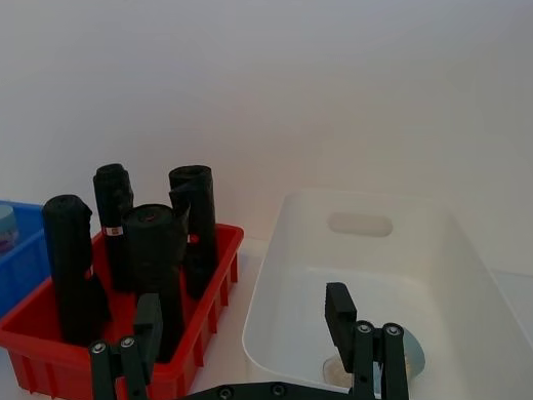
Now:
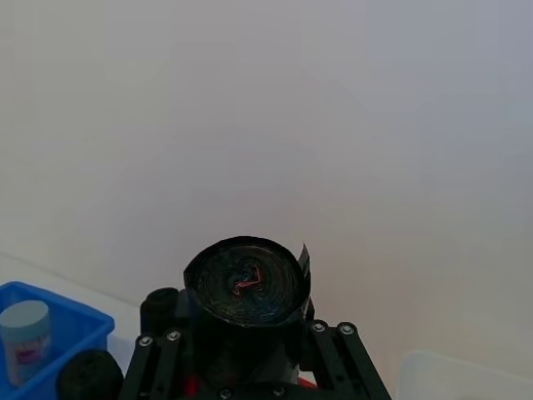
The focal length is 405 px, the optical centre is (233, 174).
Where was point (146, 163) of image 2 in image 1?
[77, 85]
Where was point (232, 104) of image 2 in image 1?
[144, 24]
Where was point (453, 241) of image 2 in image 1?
[317, 110]
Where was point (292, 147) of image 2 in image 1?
[196, 54]
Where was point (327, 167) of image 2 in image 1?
[224, 67]
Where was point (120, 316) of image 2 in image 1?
hidden
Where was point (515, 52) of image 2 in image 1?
out of view
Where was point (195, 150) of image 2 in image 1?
[118, 67]
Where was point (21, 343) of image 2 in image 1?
out of view
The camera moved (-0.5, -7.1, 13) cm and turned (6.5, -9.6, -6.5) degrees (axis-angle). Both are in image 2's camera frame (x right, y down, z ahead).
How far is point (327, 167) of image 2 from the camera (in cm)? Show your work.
Match in image 1: (224, 67)
Lens distortion: small
Without the rotation = (224, 67) rotated by (-6.5, 9.6, 6.5) degrees = (301, 117)
Shift in y = 117 − 167 = -50 px
Pixels from centre = 117 − 174 = -57 px
Depth = (focal length × move down − pixels from centre × move ahead) ÷ shift = (405 × (-7.1) − (-57) × 13) ÷ (-50) = (-2875.5 − (-741)) ÷ (-50) = -2134.5 ÷ (-50) = 42.7 cm
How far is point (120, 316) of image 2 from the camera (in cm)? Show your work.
Match in image 1: hidden, so can't triangulate
Estimated depth ≈ 58.6 cm
